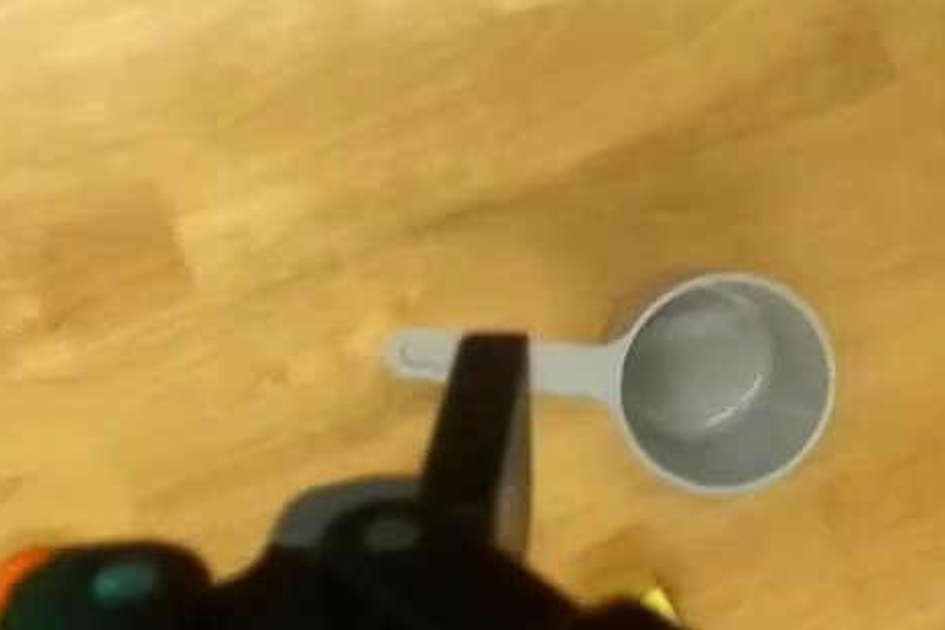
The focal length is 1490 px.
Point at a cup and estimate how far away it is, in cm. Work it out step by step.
Location: (716, 374)
Endpoints: (654, 301), (733, 493)
Span in the image = sqrt((733 - 654)^2 + (493 - 301)^2) = 208 px
Physical span ≈ 8.5 cm
Depth = focal length * physical span / span in the image = 1490 * 8.5 / 208 = 60.9 cm
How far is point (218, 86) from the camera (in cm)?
56.5
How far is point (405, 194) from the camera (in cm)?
58.5
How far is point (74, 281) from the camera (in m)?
0.562
